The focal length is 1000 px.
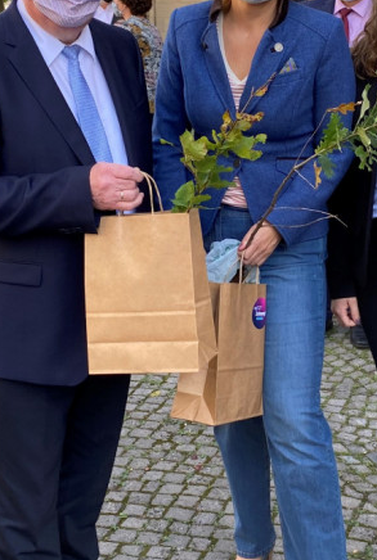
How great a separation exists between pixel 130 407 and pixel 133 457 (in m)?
0.62

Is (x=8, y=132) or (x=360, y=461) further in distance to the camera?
(x=360, y=461)

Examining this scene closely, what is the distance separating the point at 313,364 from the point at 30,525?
0.93 metres

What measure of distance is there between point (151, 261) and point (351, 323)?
93 centimetres

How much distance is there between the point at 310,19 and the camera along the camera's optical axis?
2.88 meters

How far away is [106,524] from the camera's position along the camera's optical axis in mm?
4007

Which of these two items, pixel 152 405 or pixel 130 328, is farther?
pixel 152 405

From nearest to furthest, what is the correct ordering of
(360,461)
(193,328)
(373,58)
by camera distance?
1. (193,328)
2. (373,58)
3. (360,461)

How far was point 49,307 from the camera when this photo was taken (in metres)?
2.71

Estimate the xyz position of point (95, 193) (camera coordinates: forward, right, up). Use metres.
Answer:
(2.53, -0.23, 0.22)

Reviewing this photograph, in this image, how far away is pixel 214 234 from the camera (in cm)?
296

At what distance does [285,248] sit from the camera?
2872 mm

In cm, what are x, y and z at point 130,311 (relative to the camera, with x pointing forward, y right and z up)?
(256, -15, -8)

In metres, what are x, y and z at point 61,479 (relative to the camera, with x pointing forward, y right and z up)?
(3.17, -0.40, -0.62)

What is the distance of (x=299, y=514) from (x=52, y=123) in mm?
1347

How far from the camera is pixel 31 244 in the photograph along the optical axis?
8.80ft

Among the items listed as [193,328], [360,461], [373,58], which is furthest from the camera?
[360,461]

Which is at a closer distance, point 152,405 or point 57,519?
point 57,519

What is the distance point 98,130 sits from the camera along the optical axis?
9.06 ft

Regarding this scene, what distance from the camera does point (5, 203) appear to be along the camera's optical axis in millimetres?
2536

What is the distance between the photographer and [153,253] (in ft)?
8.26

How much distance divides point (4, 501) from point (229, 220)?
3.37ft

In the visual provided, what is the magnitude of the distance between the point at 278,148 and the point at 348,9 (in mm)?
3157
